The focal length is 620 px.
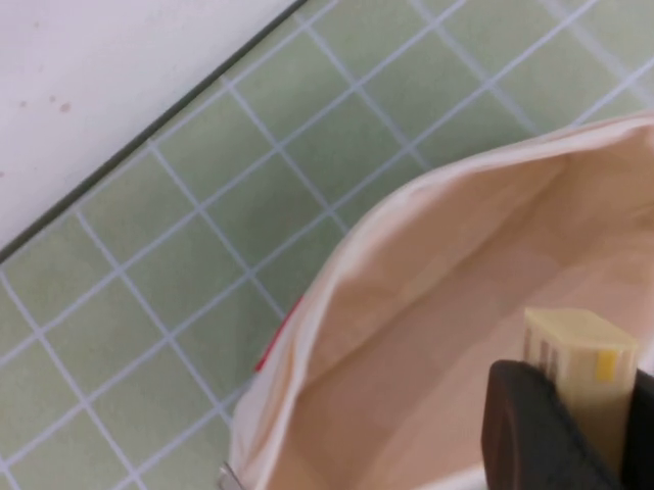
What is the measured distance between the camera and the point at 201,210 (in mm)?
332

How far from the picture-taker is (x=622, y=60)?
32.5cm

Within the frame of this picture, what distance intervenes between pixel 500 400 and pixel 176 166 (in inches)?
10.66

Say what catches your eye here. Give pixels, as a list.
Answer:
- pale yellow eraser [577,356]

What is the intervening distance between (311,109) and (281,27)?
0.176 feet

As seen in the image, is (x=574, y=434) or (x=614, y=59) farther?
(x=614, y=59)

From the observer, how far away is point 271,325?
0.318 m

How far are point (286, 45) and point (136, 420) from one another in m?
0.218

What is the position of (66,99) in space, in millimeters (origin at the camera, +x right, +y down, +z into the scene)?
(-122, -74, 297)

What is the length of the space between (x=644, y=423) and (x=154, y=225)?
0.919 ft

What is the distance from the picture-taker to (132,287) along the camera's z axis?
12.97 inches

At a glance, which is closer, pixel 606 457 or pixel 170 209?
pixel 606 457

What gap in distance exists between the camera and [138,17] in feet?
0.955

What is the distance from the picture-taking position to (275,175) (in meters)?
0.334

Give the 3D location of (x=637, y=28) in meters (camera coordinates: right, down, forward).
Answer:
(0.165, -0.119, 0.327)

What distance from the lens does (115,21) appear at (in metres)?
0.284

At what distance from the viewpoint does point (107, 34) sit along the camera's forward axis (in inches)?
11.26
